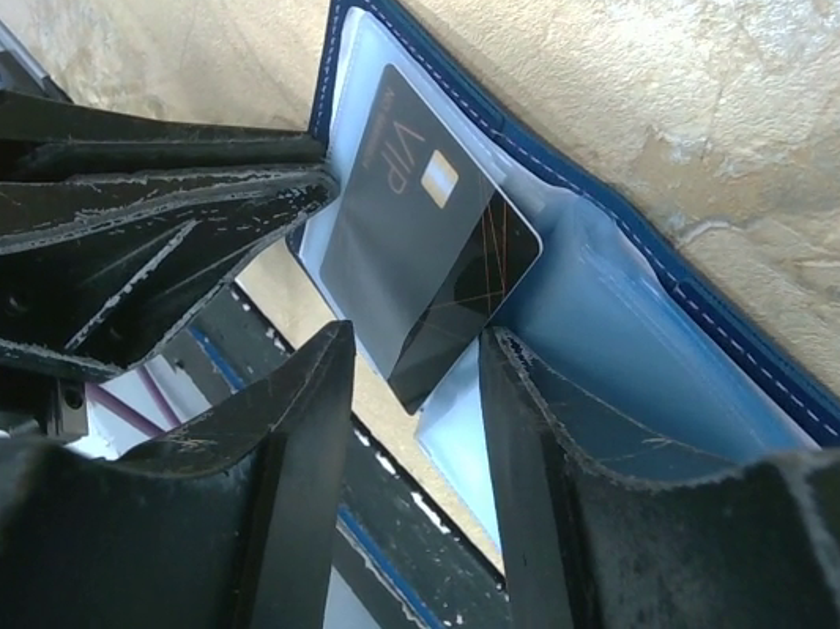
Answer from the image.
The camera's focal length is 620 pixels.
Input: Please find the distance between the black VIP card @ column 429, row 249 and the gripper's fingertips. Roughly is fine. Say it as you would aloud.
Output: Two centimetres.
